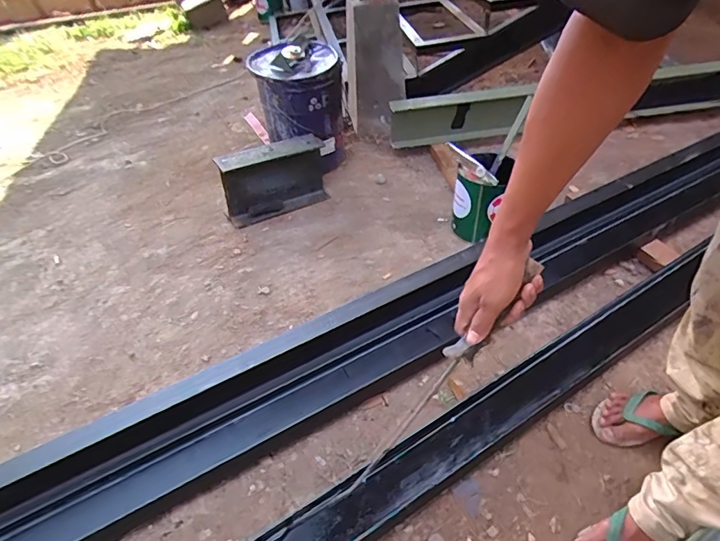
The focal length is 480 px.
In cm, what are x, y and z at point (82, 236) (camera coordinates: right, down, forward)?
(-89.3, -11.0, 154.7)

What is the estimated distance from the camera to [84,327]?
1244mm

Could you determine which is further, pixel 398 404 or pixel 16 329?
pixel 16 329

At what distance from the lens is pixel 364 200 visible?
164.6cm

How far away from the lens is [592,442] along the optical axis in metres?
0.933

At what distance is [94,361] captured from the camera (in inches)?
45.96

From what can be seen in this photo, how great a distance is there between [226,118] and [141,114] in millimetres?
407

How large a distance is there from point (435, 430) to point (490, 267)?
0.449 meters

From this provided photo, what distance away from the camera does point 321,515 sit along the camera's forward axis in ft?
2.580

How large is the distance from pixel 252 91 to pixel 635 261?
1.903 m

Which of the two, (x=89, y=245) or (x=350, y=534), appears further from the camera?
(x=89, y=245)

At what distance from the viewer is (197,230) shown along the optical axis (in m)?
1.536

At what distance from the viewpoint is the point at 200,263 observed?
1.404 metres

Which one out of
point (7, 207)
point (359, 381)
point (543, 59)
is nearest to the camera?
point (359, 381)

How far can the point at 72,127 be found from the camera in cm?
219.3

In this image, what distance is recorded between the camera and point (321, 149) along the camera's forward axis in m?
1.604

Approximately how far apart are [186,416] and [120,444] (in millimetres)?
122

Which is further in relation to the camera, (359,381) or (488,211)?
(488,211)

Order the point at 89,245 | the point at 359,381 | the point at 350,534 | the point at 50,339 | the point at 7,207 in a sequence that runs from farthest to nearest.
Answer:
the point at 7,207, the point at 89,245, the point at 50,339, the point at 359,381, the point at 350,534

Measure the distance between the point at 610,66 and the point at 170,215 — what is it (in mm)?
1457

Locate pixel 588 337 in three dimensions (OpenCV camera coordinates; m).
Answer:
(0.501, 0.147, 1.046)

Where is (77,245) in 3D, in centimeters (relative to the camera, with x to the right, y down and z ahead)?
(-89.0, -8.0, 151.5)

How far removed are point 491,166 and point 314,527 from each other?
1.070 m
